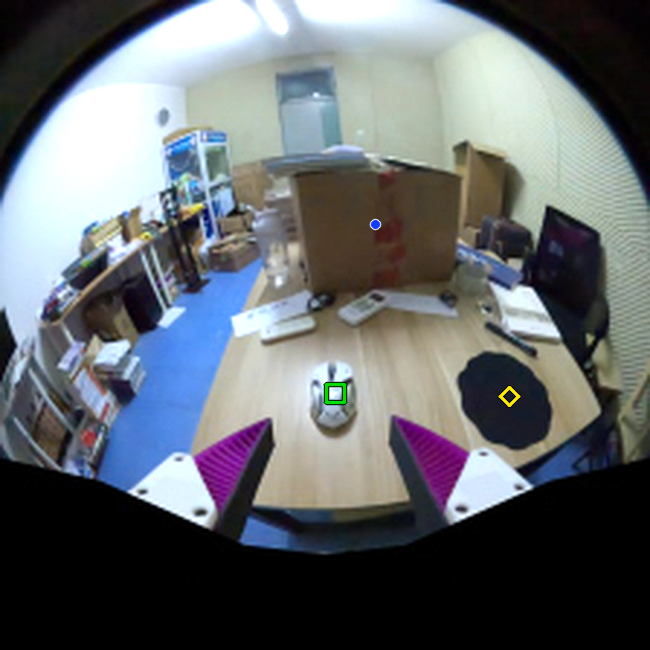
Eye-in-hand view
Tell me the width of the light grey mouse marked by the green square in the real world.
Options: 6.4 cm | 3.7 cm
6.4 cm
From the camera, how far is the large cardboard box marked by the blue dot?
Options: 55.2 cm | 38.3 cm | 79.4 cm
55.2 cm
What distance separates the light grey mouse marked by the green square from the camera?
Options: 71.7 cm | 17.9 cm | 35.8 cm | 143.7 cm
35.8 cm
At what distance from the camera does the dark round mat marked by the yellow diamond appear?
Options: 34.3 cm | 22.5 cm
34.3 cm
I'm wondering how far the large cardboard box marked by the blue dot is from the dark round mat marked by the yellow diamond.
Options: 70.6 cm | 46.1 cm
46.1 cm
